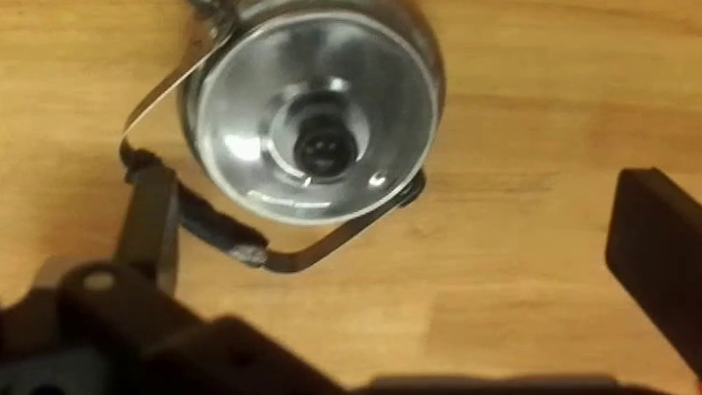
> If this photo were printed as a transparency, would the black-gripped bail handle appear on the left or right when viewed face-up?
left
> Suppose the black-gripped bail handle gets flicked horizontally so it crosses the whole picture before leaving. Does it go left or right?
right
